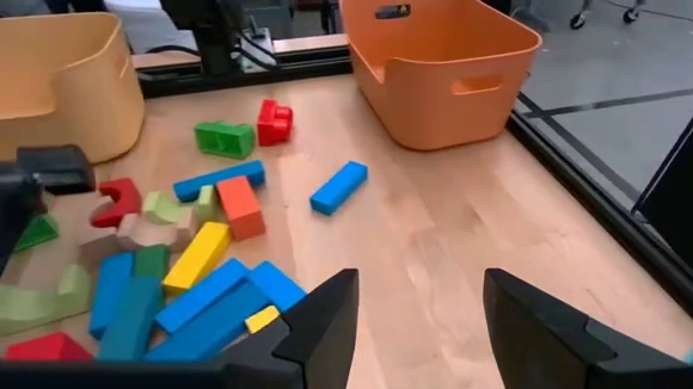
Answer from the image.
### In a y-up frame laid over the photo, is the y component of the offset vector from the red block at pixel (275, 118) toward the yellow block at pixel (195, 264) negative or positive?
negative

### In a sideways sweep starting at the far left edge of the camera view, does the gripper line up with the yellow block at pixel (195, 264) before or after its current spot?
before

